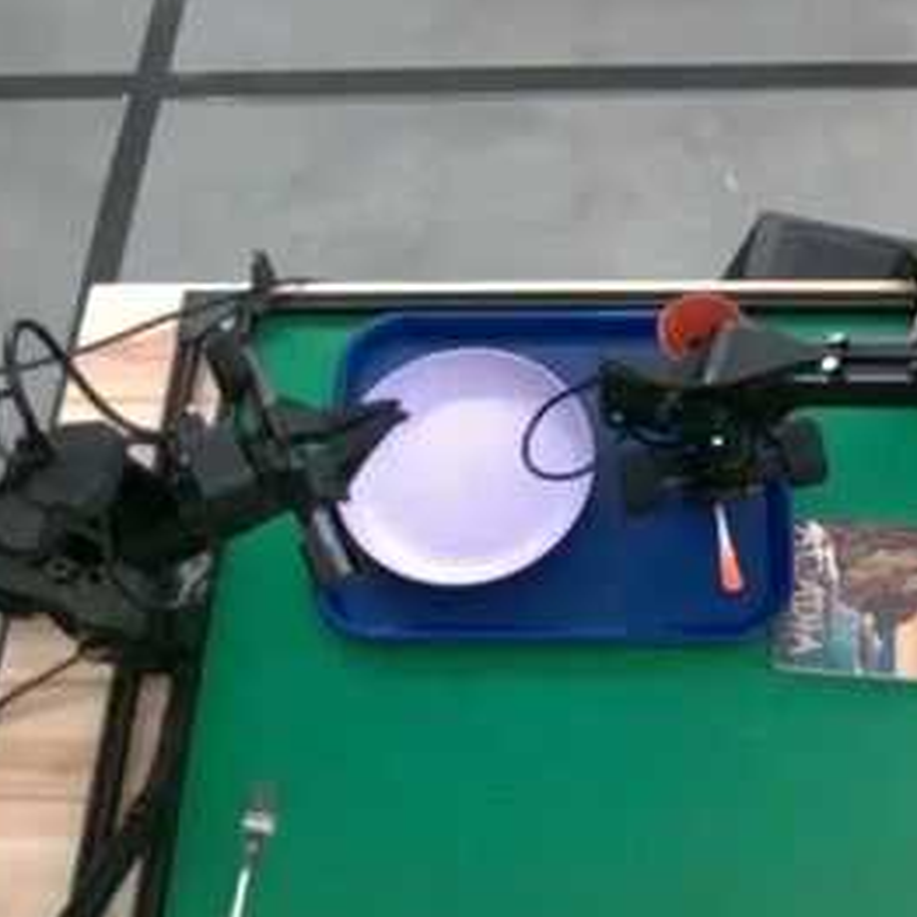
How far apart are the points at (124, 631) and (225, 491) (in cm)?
30.4
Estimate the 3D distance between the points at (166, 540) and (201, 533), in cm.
2.3
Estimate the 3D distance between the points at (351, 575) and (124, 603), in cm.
29.6
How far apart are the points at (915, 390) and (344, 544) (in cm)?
40.6
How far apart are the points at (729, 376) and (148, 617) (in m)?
0.522
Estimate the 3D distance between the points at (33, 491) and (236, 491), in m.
0.119
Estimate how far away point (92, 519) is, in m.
0.683
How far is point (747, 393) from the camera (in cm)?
81.0
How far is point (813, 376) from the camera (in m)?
0.790
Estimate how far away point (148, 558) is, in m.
0.736
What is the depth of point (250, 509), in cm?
71.4
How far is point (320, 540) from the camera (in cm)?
71.3
